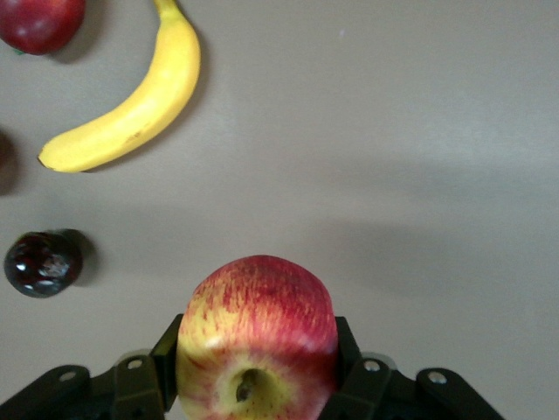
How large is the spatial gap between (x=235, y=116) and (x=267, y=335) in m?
0.246

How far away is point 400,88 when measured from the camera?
31.1cm

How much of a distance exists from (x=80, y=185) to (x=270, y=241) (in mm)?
197

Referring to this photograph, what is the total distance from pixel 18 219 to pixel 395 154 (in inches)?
15.08

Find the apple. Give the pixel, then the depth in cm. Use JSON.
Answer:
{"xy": [258, 338], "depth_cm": 11.6}

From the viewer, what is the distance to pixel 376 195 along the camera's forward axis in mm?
331

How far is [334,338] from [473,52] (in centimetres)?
30.3

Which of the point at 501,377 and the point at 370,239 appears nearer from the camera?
the point at 370,239

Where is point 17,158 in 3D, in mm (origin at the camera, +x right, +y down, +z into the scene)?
(-262, -54, 331)

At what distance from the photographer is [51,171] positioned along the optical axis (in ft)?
1.092

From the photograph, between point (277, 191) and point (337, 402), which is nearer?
point (337, 402)

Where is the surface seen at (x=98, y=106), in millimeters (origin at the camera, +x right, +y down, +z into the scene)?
(-175, -102, 320)

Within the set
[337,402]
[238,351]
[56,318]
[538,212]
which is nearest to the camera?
[337,402]

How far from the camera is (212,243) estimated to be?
0.344 meters

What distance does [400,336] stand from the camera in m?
0.361

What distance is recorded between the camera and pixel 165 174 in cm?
33.1

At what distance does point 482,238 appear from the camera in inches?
13.30

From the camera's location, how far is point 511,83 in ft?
1.013

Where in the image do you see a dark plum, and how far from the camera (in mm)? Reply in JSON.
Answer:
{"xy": [42, 262], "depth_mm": 299}
